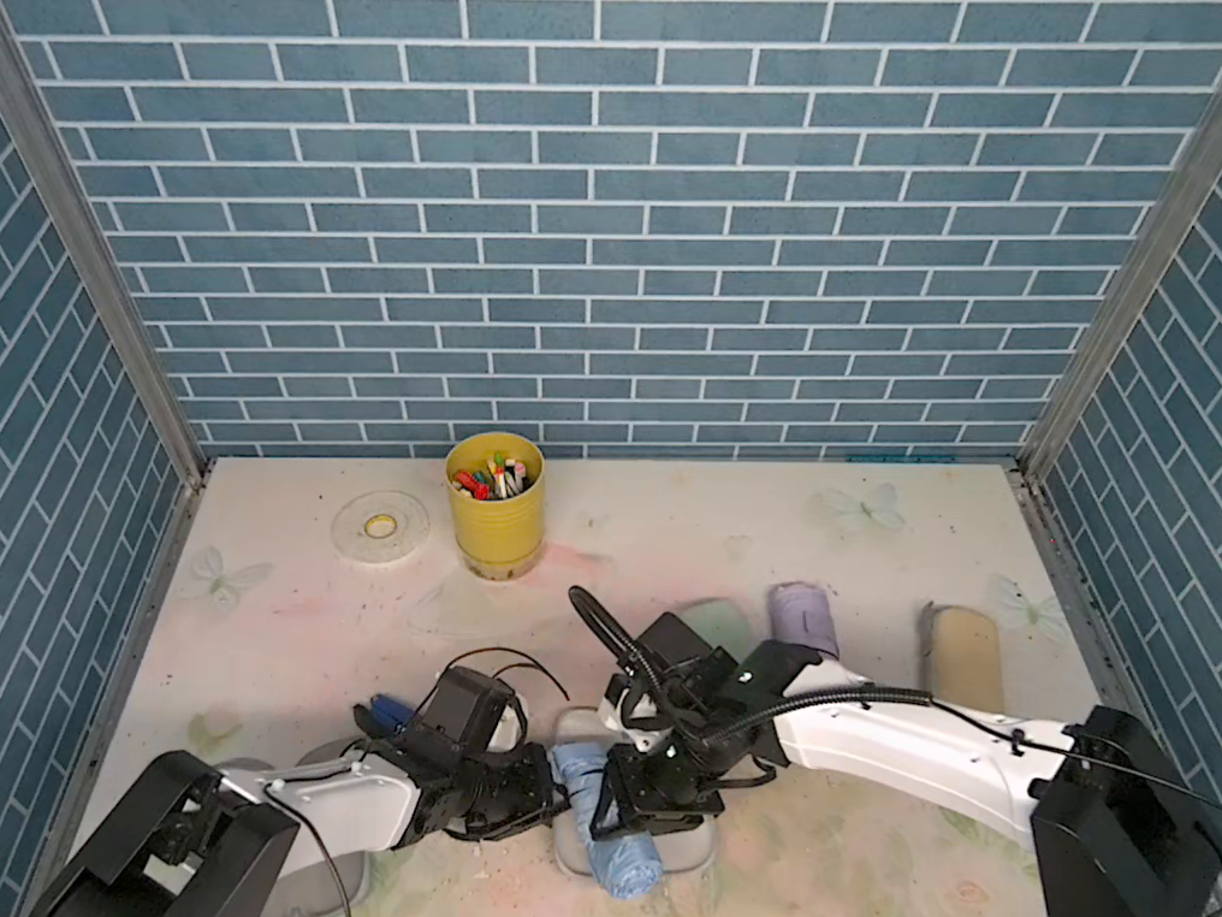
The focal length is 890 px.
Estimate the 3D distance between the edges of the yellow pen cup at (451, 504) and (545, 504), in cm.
10.6
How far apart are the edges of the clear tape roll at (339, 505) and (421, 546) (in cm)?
12.8
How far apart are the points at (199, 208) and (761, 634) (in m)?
0.81
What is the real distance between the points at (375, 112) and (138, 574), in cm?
64.4
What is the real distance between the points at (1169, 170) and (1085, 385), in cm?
28.7
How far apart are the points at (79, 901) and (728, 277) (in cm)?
87.8
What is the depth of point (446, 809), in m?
0.72
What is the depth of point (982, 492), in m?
1.22
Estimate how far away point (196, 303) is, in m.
1.07
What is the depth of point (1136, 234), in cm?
100.9
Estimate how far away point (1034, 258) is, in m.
1.03
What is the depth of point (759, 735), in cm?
62.3
